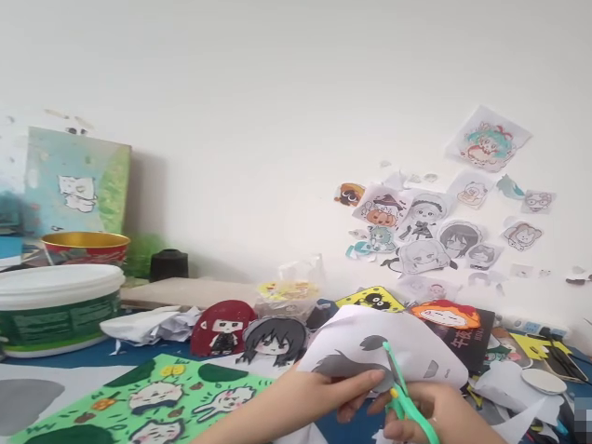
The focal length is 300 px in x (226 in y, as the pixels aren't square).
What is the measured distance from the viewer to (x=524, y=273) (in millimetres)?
538

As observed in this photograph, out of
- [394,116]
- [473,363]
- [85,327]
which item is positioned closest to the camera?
[473,363]

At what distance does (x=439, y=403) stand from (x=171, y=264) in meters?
0.678

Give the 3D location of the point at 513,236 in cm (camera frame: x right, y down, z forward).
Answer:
(46.2, 3.3, 53.5)

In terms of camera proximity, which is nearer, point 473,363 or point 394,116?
point 473,363

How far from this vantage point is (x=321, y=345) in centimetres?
25.3

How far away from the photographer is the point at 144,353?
495 millimetres

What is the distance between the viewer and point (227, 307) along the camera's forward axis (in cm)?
53.5

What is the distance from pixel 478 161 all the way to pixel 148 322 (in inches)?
26.00

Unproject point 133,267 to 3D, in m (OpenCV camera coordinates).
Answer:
(-0.335, 0.144, 0.857)

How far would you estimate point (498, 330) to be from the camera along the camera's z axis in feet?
1.583

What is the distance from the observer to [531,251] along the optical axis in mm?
527

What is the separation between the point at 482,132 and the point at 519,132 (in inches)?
2.92

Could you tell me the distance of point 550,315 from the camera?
0.516m

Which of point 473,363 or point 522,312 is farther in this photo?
point 522,312

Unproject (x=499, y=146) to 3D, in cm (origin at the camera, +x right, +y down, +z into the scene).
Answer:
(39.7, -21.2, 51.8)

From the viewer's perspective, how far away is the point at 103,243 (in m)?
0.772

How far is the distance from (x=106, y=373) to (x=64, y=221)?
574 mm

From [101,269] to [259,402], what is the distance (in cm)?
41.2

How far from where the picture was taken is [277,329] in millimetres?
478

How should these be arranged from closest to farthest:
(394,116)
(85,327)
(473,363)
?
1. (473,363)
2. (85,327)
3. (394,116)

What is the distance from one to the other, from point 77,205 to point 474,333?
0.917 m
